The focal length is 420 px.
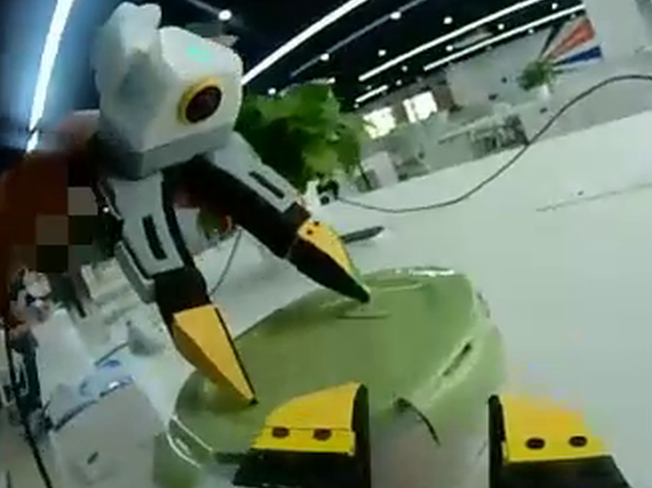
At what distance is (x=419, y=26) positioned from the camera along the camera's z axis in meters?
5.03

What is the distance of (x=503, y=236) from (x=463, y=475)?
1.133ft

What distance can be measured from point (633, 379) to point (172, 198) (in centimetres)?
26.6

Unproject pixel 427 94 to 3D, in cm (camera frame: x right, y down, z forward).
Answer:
(133.3, -203.6, 537.3)

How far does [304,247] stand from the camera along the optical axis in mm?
249

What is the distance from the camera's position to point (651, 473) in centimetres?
11.0

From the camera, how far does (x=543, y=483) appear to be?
6.1 cm

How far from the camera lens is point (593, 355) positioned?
199 millimetres

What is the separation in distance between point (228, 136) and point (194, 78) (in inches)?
2.33

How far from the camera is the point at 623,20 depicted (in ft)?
11.67

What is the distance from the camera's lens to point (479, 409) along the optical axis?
0.14 m

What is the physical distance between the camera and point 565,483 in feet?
0.19

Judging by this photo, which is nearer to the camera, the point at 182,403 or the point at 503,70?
the point at 182,403

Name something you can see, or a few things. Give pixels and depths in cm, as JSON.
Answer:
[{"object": "potted plant", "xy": [310, 126], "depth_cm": 65.5}, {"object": "container", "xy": [387, 333], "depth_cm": 19.1}]

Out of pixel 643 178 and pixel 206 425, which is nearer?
pixel 206 425

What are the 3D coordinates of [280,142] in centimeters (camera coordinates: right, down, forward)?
(-7.7, -15.8, 65.9)

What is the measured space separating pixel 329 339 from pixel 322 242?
0.06m

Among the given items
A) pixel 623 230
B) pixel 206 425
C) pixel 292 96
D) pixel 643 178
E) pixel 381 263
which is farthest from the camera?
pixel 292 96
